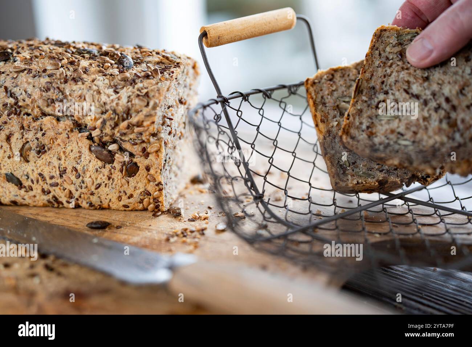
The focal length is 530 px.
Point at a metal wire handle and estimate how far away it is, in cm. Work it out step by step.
Location: (224, 99)
Edges: (268, 213), (283, 9)
Size in pixels = √((283 − 268)² + (213 − 9)²) = 205 px
Physical size ≈ 14.5 cm
Depth = focal length × physical size / size in pixels = 530 × 14.5 / 205 = 37.5 cm
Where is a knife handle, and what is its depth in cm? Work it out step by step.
Location: (260, 291)
Edges: (171, 280), (390, 312)
Size in pixels = √((390 − 171)² + (312 − 280)²) = 221 px
Physical size ≈ 12.2 cm
Depth = focal length × physical size / size in pixels = 530 × 12.2 / 221 = 29.3 cm
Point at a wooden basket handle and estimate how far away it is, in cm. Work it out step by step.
Location: (249, 27)
Edges: (204, 38), (295, 16)
Size in pixels = √((295 − 204)² + (38 − 16)²) = 94 px
Physical size ≈ 7.0 cm
Depth = focal length × physical size / size in pixels = 530 × 7.0 / 94 = 39.5 cm
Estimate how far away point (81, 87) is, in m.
0.370
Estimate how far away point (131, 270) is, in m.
0.308
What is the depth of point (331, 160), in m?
0.381
